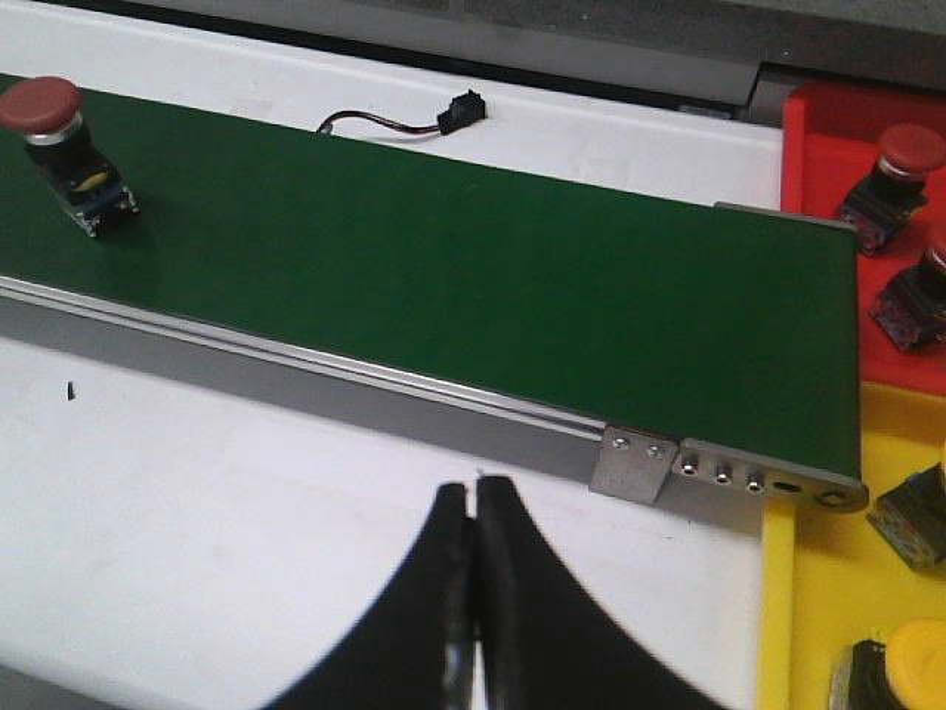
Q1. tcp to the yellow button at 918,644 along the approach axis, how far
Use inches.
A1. 4.5 in ahead.

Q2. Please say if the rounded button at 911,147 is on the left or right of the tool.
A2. Right, judging by the image.

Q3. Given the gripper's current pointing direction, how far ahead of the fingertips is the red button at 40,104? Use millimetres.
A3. Something like 263 mm.

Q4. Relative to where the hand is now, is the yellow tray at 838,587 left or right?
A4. Right.

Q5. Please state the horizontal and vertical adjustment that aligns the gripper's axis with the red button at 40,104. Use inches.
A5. The alignment correction needed for the red button at 40,104 in the gripper's frame is 8.1 in left and 2.1 in up.

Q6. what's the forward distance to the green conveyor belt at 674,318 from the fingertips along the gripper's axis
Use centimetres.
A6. About 24.7 cm, forward only.

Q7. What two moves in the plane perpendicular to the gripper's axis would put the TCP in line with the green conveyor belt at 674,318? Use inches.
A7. Go 3.9 in right and 1.9 in down.

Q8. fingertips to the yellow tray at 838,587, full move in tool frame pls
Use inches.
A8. You'd move 6.8 in right, 6.5 in down and 7.6 in forward.

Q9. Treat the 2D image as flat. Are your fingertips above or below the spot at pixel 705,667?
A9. The fingertips appear above the spot at pixel 705,667 in the 2D image.

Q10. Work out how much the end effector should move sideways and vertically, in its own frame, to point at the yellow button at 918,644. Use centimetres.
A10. Move 16.1 cm right and 12.8 cm down.

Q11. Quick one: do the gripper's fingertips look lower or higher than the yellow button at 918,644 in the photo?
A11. In the photo, the gripper's fingertips appear higher than the yellow button at 918,644.

